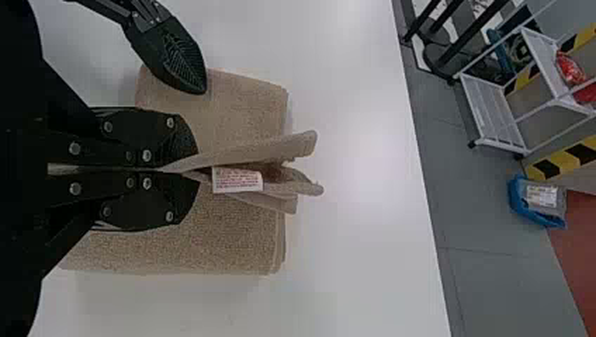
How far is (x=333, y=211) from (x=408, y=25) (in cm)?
231.8

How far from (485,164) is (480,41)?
1.25m

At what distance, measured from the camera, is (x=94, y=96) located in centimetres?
33.0

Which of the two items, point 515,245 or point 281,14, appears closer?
point 281,14

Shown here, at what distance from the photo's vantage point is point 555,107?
5.869 ft

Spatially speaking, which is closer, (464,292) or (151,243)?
(151,243)

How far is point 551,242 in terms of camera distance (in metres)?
1.73

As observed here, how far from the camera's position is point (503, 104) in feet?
6.79

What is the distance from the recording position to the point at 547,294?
1.53m

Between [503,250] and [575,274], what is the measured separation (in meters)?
0.51

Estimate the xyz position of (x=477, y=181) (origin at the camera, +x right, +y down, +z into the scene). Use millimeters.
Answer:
(997, 84, 1733)

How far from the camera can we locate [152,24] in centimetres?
30.6

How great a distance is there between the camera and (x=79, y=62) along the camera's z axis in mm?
342

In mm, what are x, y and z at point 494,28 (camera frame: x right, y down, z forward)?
(1615, -1169, 2550)

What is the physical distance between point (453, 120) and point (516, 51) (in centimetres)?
82.2

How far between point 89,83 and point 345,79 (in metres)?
0.34

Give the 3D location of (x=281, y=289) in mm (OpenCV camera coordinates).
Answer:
(-21, 122, 303)

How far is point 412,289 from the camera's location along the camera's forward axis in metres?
0.35

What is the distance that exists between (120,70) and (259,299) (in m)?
0.30

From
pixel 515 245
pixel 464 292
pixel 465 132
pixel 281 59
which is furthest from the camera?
pixel 465 132

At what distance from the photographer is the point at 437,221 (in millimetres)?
1492

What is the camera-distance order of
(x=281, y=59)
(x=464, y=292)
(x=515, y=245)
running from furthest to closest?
(x=515, y=245) > (x=464, y=292) > (x=281, y=59)

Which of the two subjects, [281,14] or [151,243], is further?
[281,14]
